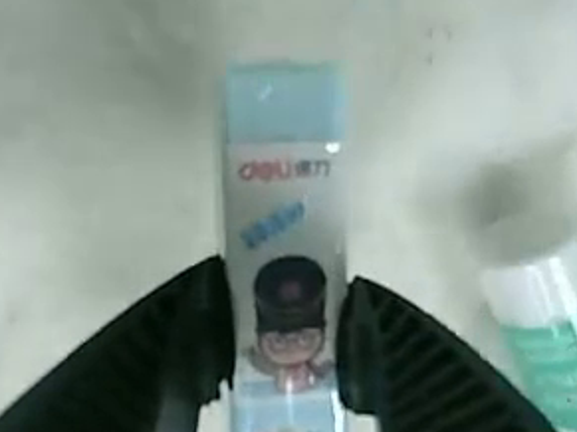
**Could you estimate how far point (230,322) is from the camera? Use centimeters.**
13.1 centimeters.

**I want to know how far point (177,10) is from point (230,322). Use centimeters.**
5.6 centimeters.

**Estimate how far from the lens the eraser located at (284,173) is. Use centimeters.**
13.0 centimeters.

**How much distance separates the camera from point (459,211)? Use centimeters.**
17.2 centimeters.

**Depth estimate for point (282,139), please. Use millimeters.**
129 millimeters.

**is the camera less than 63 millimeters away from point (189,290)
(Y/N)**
N.

